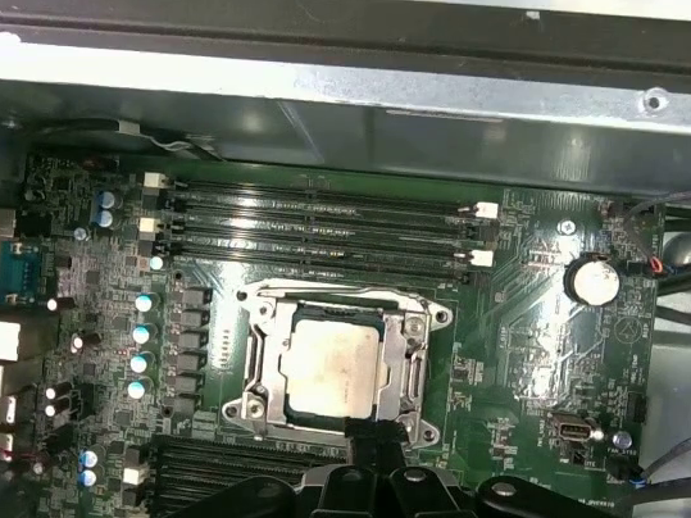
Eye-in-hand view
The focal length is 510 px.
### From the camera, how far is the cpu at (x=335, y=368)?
Maybe 235 mm.

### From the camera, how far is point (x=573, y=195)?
Maybe 233 mm.

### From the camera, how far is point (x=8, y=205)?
Maybe 233 mm.

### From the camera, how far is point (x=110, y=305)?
Maybe 250 mm.

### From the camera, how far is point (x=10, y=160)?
Maybe 203 mm.

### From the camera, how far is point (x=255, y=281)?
Maybe 244 mm.

